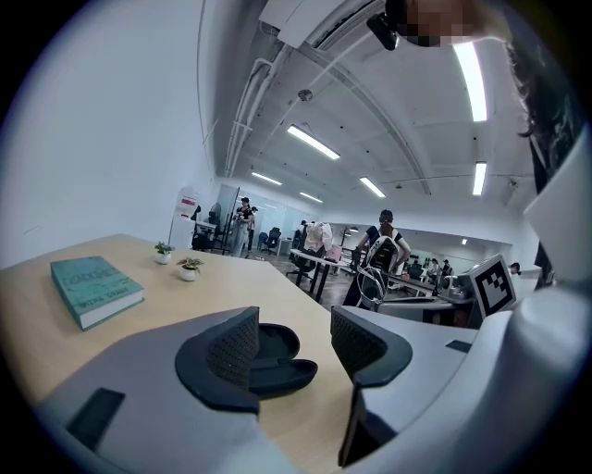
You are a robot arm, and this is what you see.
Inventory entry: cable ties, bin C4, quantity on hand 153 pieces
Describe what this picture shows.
An open gripper is over a light wooden table with a teal book, two small potted plants and an open black case, in a large room with people and equipment in the background.
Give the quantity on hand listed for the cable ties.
The quantity on hand is 153 pieces.
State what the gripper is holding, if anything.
Nothing; its jaws are open
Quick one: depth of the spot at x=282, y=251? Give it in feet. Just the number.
17.6
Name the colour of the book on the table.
The book is teal.
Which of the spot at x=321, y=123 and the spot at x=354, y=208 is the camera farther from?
spot at x=354, y=208
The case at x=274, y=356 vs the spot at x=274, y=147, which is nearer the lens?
case at x=274, y=356
